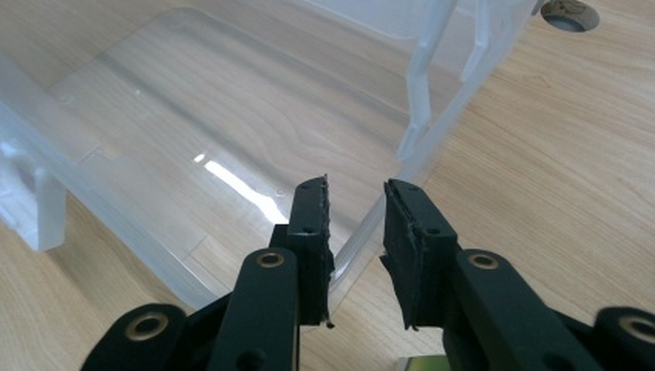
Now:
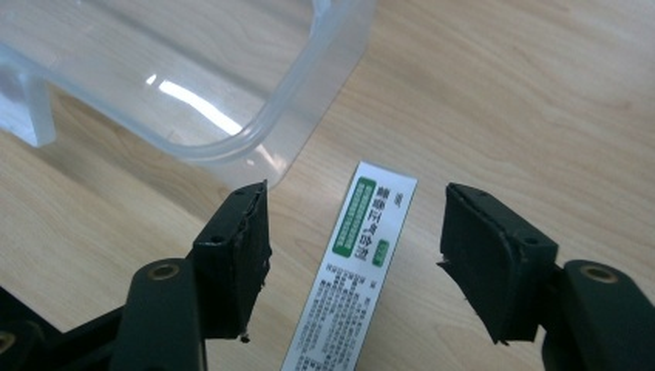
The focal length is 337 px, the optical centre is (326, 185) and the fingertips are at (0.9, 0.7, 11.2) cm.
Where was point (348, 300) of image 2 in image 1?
out of view
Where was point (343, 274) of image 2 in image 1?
out of view
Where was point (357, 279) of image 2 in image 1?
out of view
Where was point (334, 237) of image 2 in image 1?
out of view
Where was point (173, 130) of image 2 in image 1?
[204, 237]
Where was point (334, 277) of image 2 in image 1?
out of view
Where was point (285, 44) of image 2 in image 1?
[339, 149]
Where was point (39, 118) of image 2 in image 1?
[47, 219]
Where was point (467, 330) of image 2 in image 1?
out of view
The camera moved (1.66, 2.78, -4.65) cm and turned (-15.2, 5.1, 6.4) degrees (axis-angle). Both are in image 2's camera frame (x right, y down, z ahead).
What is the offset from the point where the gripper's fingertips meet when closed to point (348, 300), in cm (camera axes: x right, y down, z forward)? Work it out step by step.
Same point in image 1: out of view, so can't triangulate
Depth: about 14.0 cm
Right of the camera = (x - centre x) * depth / focal length = (348 - 326) * 14.0 / 337 = 0.9 cm
Down from the camera = (y - centre y) * depth / focal length = (300 - 185) * 14.0 / 337 = 4.8 cm
Offset = (right, down, depth) - fingertips = (0.9, 4.8, 14.0) - (0.9, 0.7, 11.2) = (0.0, 4.1, 2.8) cm
Would the fingertips close on that exact spot? no
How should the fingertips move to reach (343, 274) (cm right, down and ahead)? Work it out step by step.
Same point in image 1: out of view, so can't triangulate
Depth: about 14.2 cm
Right of the camera = (x - centre x) * depth / focal length = (343 - 326) * 14.2 / 337 = 0.7 cm
Down from the camera = (y - centre y) * depth / focal length = (274 - 185) * 14.2 / 337 = 3.8 cm
Offset = (right, down, depth) - fingertips = (0.7, 3.8, 14.2) - (0.9, 0.7, 11.2) = (-0.2, 3.1, 3.0) cm
Would the fingertips close on that exact spot? no
